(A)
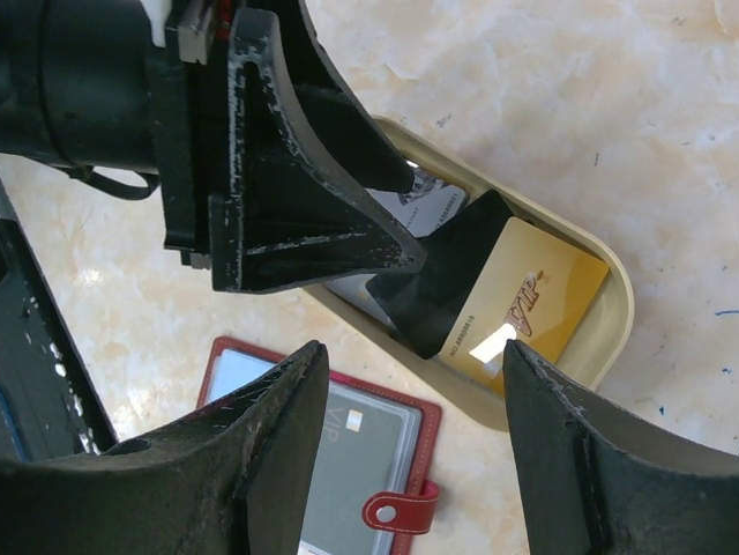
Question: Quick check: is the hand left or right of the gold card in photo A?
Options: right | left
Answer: left

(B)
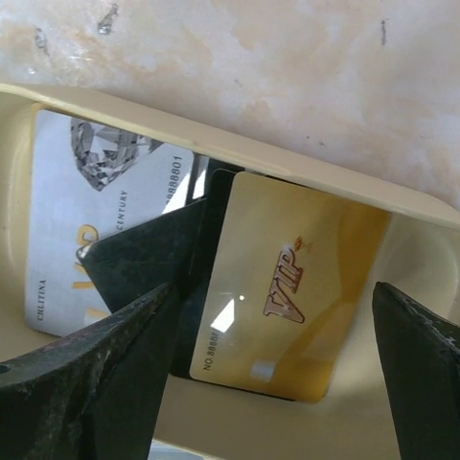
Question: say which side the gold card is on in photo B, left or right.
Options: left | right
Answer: right

